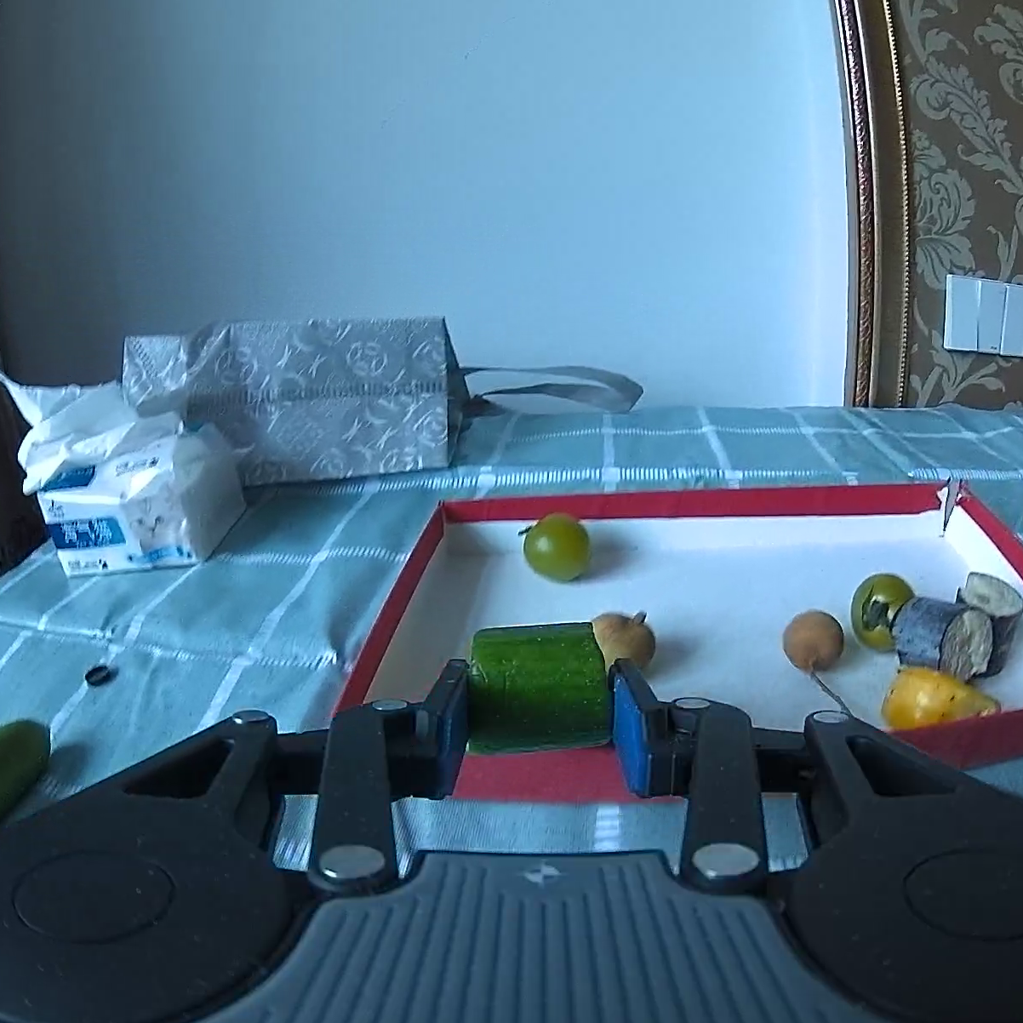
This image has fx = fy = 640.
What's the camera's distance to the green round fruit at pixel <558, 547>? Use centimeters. 32.6
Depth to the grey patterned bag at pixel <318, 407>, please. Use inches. 18.8
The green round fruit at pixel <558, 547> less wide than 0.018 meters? nope
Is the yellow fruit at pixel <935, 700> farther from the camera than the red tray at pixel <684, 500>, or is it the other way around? red tray
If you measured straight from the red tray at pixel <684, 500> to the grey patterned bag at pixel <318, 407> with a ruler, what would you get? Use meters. 0.295
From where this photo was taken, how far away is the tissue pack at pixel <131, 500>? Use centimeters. 35.4
